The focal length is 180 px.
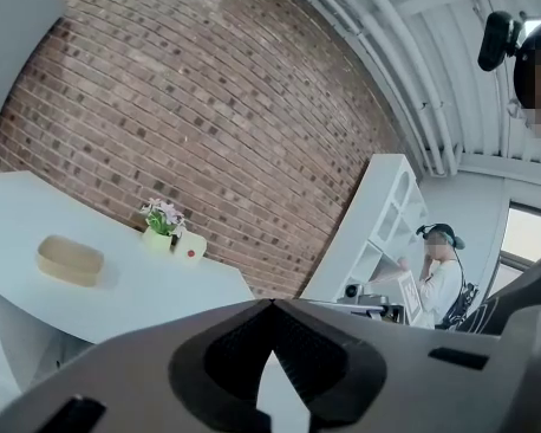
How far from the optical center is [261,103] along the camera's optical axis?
0.834 metres

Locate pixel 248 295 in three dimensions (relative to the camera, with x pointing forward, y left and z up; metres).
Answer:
(0.763, 0.099, -0.354)

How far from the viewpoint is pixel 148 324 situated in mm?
356

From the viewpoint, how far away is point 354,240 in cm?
107.0

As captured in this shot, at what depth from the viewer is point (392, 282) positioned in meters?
0.171

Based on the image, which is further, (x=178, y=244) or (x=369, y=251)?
(x=369, y=251)

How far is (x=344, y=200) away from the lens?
1.262m

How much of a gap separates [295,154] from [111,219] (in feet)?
3.262

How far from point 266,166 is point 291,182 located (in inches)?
7.29

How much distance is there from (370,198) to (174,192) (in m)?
1.167

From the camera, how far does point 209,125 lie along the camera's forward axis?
2.495 feet

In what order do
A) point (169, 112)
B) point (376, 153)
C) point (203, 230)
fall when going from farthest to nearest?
point (376, 153) → point (203, 230) → point (169, 112)

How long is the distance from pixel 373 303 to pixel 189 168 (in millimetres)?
839

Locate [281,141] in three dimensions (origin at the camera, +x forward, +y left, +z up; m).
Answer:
(0.937, -0.061, 0.416)

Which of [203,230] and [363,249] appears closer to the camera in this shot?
[203,230]

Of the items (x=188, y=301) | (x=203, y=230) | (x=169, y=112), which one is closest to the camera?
(x=188, y=301)

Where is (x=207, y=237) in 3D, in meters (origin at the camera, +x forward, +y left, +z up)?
(0.888, 0.325, -0.107)

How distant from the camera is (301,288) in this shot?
128.5 centimetres

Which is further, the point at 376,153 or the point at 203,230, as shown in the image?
the point at 376,153

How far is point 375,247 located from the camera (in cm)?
107.8

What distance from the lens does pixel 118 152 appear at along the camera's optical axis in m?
0.615

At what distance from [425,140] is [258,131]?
1831 millimetres

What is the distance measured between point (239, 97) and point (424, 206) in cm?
178.8
